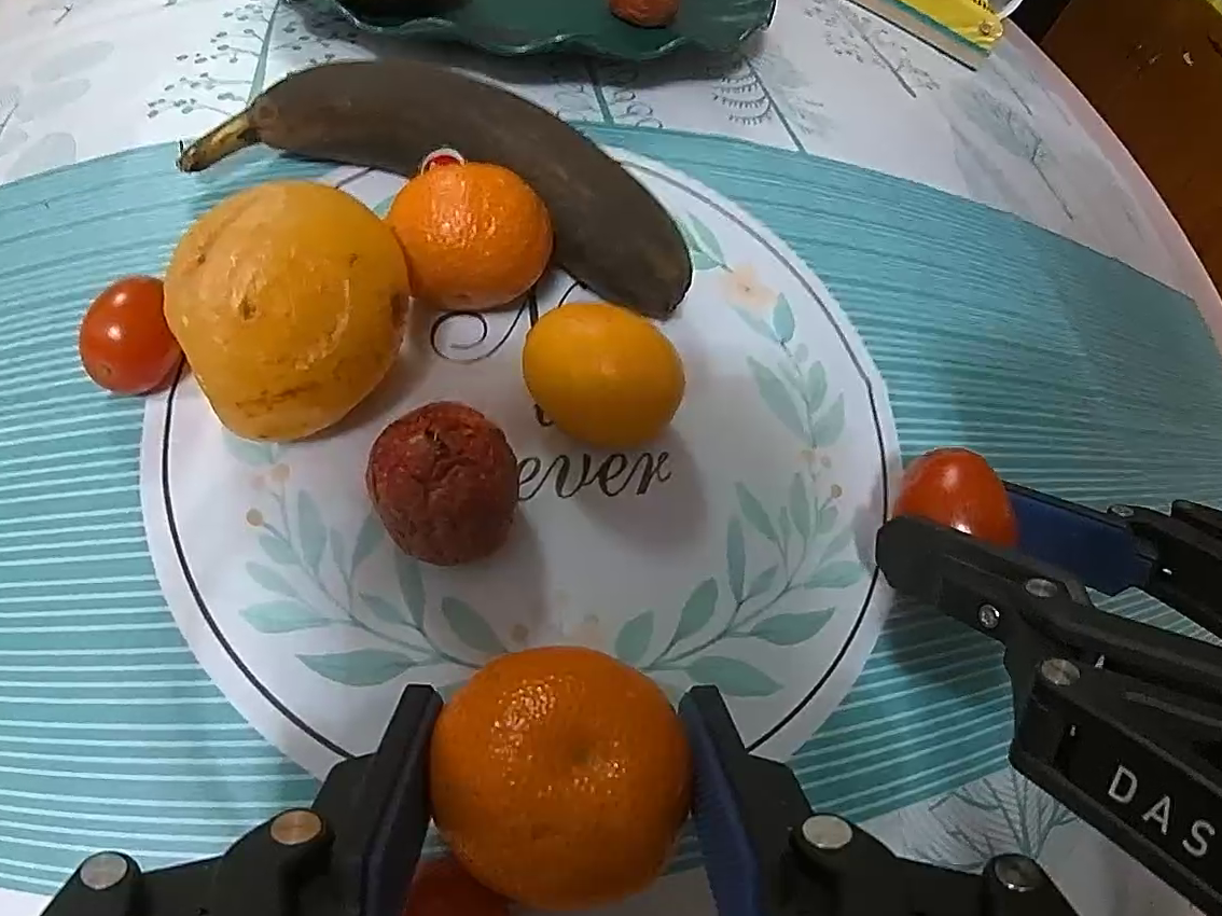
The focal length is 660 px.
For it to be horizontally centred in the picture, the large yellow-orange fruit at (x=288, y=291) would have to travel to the right.
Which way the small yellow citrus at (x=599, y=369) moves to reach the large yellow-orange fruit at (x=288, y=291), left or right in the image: left.
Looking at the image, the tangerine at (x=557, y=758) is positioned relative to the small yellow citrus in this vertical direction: down.
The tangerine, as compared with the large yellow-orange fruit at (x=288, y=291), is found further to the right in the image.
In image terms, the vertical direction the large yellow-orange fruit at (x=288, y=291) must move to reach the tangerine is down.
